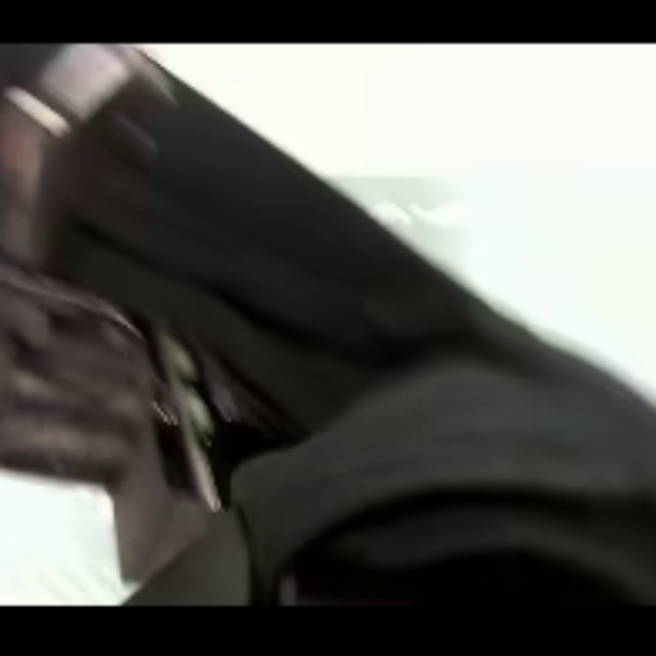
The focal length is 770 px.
Which lies at a shorter distance from the camera: point (205, 577) or point (326, 138)? Answer in JSON.
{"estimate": "point (205, 577)"}
What's the distance to point (590, 82) from the camera position? Report lengths in cm. Answer in JSON.
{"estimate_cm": 36.8}
How far off is point (553, 105) from whoever took this picture? Report lengths in cm. Answer in JSON.
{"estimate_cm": 37.3}
Range to point (540, 229)? Report lengths in cm. Answer in JSON.
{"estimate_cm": 37.3}
At what distance from the camera does point (463, 65) appear? Report lengths in cm. Answer in JSON.
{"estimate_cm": 38.5}
